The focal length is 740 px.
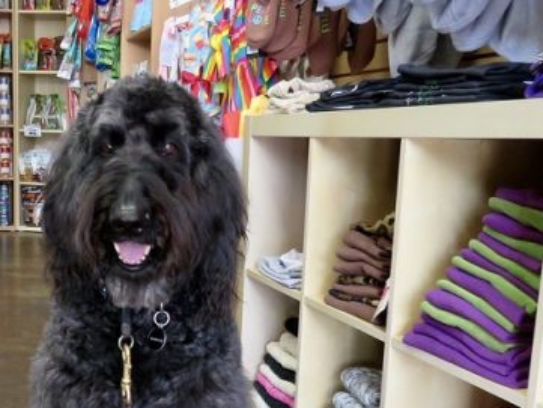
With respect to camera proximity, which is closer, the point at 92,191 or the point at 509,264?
the point at 92,191

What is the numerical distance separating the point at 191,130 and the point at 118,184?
19cm

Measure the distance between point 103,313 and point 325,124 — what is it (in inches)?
38.0

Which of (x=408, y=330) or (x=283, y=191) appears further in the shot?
(x=283, y=191)

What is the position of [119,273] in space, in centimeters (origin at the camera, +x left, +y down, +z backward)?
(25, 11, -121)

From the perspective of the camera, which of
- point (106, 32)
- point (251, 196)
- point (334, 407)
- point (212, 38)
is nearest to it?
point (334, 407)

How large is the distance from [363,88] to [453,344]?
71 centimetres

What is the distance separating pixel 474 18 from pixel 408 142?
1.22ft

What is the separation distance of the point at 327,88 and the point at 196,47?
1.10 metres

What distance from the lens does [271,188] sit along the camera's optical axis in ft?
8.40

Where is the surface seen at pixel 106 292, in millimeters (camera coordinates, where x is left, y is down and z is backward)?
(283, 151, -1244)

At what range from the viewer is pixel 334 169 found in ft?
7.02

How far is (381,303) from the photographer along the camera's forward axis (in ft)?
6.00

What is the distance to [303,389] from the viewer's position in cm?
214

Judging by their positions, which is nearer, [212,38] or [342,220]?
[342,220]

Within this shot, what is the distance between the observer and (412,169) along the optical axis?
1684mm

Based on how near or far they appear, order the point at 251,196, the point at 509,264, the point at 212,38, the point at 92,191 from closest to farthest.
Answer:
the point at 92,191
the point at 509,264
the point at 251,196
the point at 212,38

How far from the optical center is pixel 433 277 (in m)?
1.75

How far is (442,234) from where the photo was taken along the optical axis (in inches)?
68.6

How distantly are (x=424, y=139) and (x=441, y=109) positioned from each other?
11 centimetres

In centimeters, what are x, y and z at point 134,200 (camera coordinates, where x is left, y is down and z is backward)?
(21, 0, -114)

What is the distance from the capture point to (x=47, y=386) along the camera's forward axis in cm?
127

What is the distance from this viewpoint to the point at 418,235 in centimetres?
171
